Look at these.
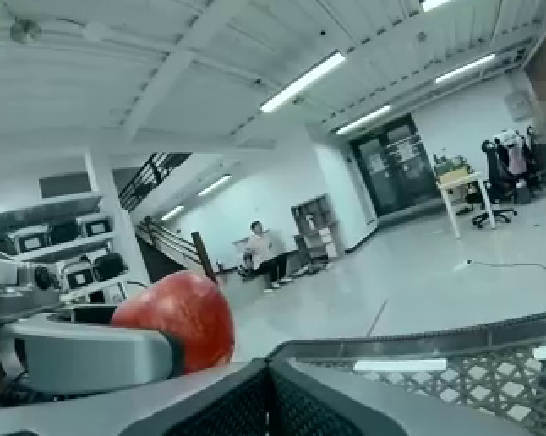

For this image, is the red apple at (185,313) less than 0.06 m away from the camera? no
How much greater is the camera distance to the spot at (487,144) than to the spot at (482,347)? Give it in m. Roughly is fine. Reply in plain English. The spot at (487,144) sits 2.8 m further back.
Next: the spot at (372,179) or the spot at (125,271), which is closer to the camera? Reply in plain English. That would be the spot at (125,271).
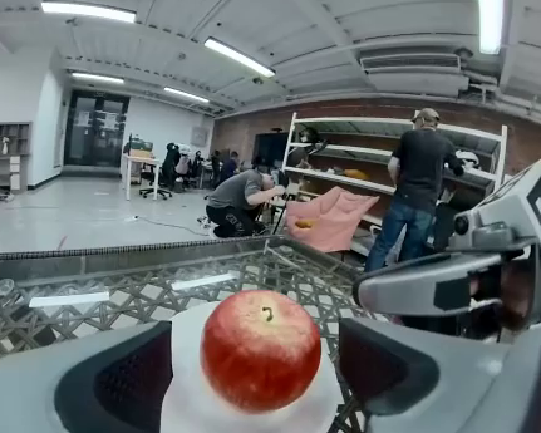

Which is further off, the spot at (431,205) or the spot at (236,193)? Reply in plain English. The spot at (236,193), I'd say.
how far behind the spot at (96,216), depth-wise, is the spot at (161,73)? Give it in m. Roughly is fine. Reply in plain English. Just about 1.8 m.
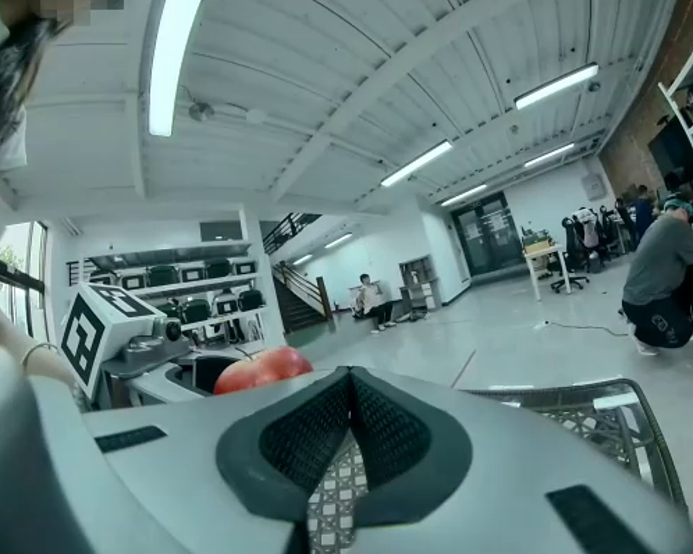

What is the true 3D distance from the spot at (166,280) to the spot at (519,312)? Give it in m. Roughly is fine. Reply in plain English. ~4.6 m
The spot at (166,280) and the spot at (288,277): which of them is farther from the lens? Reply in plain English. I'd go with the spot at (288,277).
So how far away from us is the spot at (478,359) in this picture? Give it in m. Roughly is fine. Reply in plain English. It's 1.8 m away.
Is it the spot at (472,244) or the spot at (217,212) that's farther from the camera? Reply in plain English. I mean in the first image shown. I'd go with the spot at (217,212).
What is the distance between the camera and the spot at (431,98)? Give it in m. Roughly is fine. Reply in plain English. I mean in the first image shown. About 4.9 m from the camera.
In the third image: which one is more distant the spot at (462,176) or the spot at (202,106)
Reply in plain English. That's the spot at (462,176).
